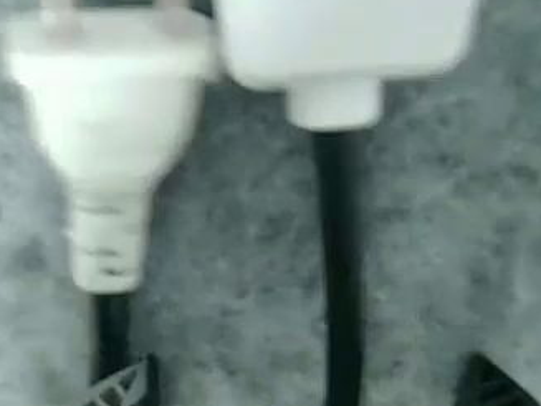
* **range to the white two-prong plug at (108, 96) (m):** 0.088
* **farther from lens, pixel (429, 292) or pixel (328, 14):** pixel (429, 292)
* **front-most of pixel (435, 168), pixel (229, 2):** pixel (229, 2)
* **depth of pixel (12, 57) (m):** 0.086
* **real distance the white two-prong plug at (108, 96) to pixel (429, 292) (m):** 0.057
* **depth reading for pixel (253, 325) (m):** 0.113
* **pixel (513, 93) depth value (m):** 0.105
